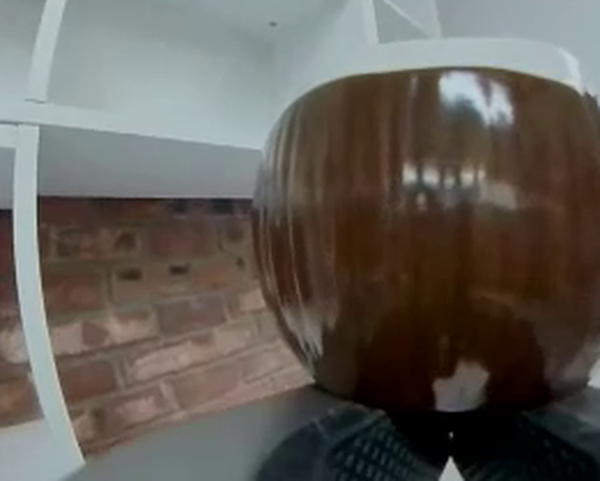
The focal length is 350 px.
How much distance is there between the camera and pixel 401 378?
0.247 feet

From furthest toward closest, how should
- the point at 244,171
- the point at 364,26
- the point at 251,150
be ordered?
the point at 364,26, the point at 244,171, the point at 251,150

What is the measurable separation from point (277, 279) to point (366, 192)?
0.118 ft

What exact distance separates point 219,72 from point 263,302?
421mm

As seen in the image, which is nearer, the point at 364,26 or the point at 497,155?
the point at 497,155

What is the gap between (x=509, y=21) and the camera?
2.595 feet

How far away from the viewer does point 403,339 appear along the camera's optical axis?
0.07m

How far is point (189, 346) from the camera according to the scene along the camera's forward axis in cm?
59.8

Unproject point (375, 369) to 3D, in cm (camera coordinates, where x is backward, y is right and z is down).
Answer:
(-7.8, 1.6, 3.0)

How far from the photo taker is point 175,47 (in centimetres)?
54.8

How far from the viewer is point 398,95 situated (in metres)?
0.06

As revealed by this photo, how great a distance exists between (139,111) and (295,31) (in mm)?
312

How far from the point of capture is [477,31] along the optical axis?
0.87 metres

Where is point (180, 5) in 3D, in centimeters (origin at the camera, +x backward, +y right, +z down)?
(-53.8, -22.9, -37.5)

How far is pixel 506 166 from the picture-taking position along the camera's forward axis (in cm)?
5.5

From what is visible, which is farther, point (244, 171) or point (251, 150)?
point (244, 171)

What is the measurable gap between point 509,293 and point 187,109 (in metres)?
0.59

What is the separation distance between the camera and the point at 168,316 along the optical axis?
1.911ft

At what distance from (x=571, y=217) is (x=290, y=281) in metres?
0.06

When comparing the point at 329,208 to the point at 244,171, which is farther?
the point at 244,171

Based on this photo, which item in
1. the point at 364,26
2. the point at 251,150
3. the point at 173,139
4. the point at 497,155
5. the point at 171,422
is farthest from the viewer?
the point at 171,422

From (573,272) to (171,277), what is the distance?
23.56 inches

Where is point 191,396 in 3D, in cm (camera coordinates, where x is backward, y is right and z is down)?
(-58.6, -18.4, 25.0)
